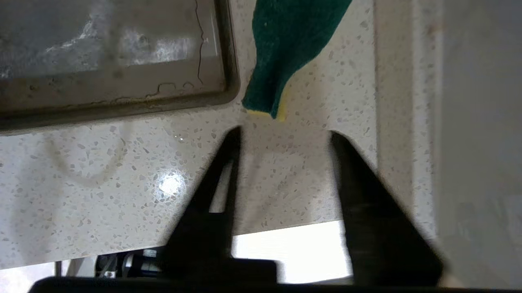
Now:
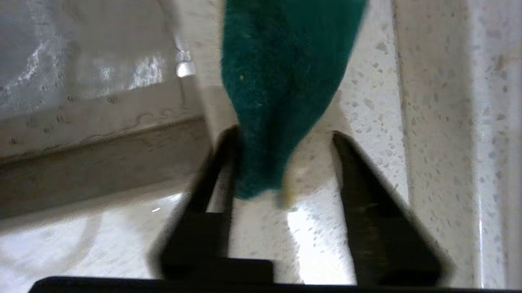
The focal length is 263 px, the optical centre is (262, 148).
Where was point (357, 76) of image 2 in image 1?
[345, 43]
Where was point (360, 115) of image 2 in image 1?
[345, 72]
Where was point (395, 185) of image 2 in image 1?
[367, 130]
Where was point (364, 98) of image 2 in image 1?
[349, 60]
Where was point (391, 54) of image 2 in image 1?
[370, 30]
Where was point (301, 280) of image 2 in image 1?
[291, 197]
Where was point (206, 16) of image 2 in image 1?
out of view
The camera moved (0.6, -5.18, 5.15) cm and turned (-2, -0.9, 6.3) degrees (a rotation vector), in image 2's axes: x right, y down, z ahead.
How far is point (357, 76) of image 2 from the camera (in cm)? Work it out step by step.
Match in image 1: (345, 43)
Lens distortion: small
Corrected for the turn = (345, 43) rotated by (2, 0.9, -6.3) degrees = (338, 23)
Shift in y = 23 - 76 = -53 px
Pixels from centre = 23 - 148 = -125 px
Depth = (focal length * move down - pixels from centre * move ahead) / shift = (263 * (-5.18) - (-125) * 5.15) / (-53) = (-1362.34 - (-643.75)) / (-53) = -718.59 / (-53) = 13.6 cm
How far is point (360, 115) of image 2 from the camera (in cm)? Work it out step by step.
Match in image 1: (345, 72)
Lens distortion: small
Corrected for the turn = (345, 72) rotated by (2, 0.9, -6.3) degrees = (341, 52)
Shift in y = 52 - 115 = -63 px
Pixels from centre = 52 - 148 = -96 px
Depth = (focal length * move down - pixels from centre * move ahead) / shift = (263 * (-5.18) - (-96) * 5.15) / (-63) = (-1362.34 - (-494.4)) / (-63) = -867.94 / (-63) = 13.8 cm
